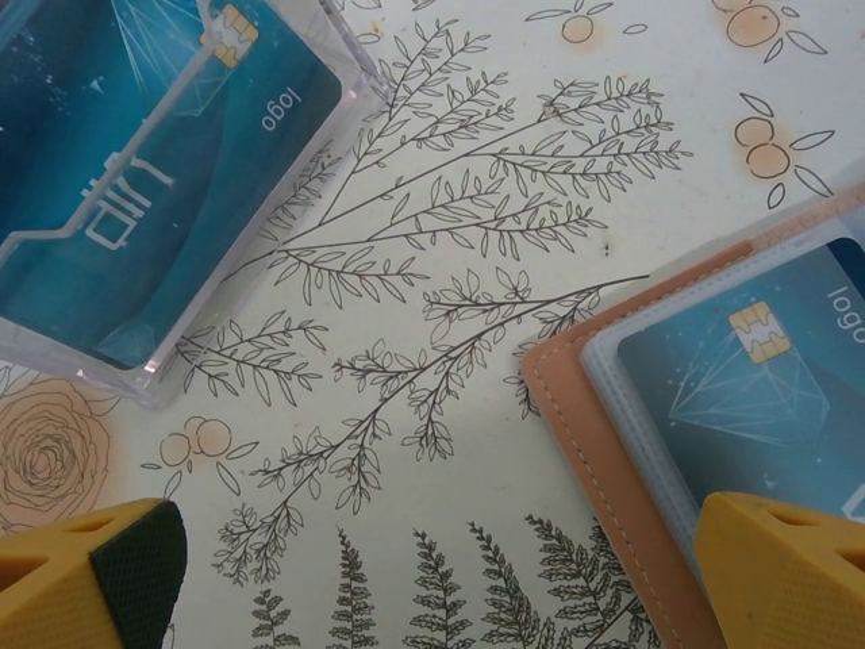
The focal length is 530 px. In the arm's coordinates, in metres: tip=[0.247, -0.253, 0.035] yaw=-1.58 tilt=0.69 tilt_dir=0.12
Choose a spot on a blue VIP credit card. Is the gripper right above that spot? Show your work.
Blue VIP credit card: at (749, 379)
Where the gripper would land: (452, 506)
Gap right in the image ~ 0.063 m
Gap up in the image ~ 0.025 m
Image right, in the arm's axes = (cos(yaw), sin(yaw)) = (cos(-1.58), sin(-1.58)) = (-0.009, -1.000)
Image up, in the arm's axes = (-sin(yaw), cos(yaw)) = (1.000, -0.009)
Move = gap right * image right + gap up * image up = 0.063 * (-0.009, -1.000) + 0.025 * (1.000, -0.009) = (0.024, -0.063) m
Target = tip + move = (0.247, -0.253) + (0.024, -0.063) = (0.271, -0.316) m
Length of the move = sqrt(0.024**2 + (-0.063)**2) = 0.067 m
Lined up (within 0.02 m)? 0.067 >= 0.02, so no
